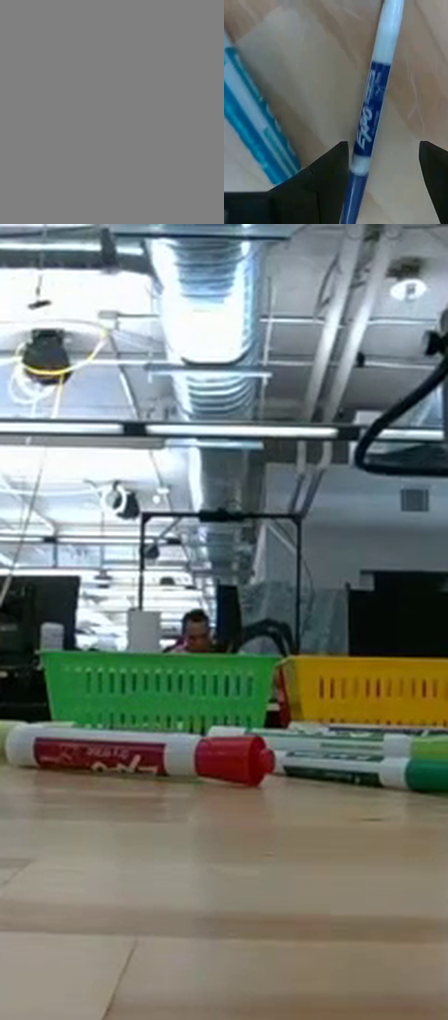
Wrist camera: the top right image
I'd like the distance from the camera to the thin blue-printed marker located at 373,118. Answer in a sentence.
The camera depth at the thin blue-printed marker located at 373,118 is 10.1 centimeters.

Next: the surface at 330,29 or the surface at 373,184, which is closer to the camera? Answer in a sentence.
Looking at the surface at 330,29 and the surface at 373,184, the camera sits closer to the surface at 330,29.

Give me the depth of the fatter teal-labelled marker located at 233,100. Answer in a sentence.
The camera is separated from the fatter teal-labelled marker located at 233,100 by 9.2 centimeters.

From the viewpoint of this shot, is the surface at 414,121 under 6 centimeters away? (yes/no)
No.

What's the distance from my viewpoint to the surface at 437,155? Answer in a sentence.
The distance from the camera to the surface at 437,155 is 8.0 centimeters.

